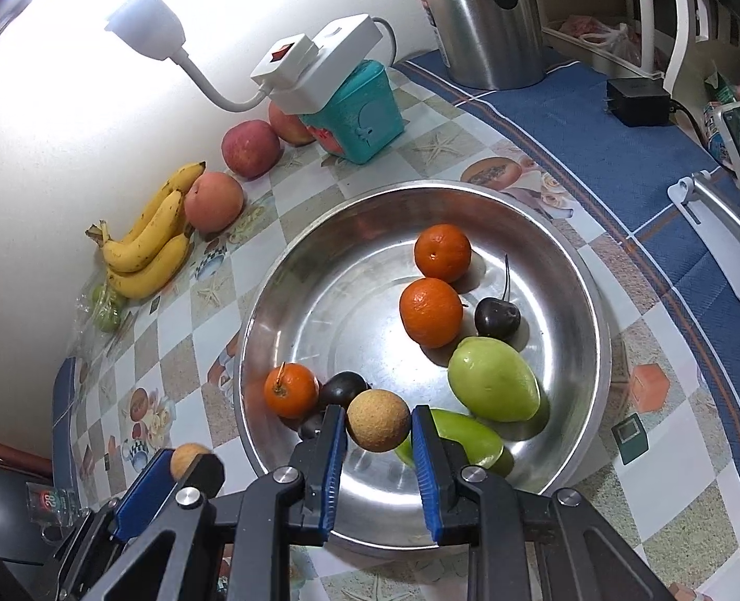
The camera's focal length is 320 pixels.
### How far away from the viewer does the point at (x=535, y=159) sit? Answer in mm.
223 mm.

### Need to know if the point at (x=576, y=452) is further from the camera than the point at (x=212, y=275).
No.

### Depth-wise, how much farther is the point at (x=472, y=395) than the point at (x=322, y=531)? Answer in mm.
83 mm.

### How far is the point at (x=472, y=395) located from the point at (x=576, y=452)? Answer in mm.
60 mm.

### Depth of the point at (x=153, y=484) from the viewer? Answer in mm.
112 mm.

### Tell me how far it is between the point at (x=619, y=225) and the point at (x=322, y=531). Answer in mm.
248 mm.

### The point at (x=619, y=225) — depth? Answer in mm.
174 mm.

